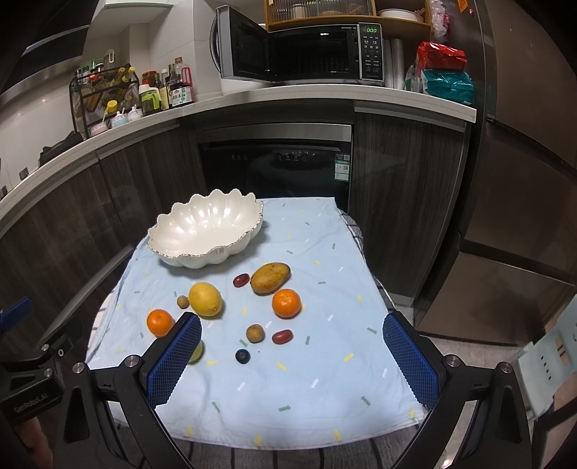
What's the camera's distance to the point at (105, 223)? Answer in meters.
Approx. 0.514 meters
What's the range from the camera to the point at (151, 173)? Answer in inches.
Approx. 25.2 inches
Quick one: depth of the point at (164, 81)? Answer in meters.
Approx. 0.683 meters
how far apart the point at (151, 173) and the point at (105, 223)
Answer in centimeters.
Approx. 24.1 centimeters
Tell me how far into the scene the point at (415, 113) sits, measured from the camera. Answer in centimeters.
Approx. 42.7 centimeters
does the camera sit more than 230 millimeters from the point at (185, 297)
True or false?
True
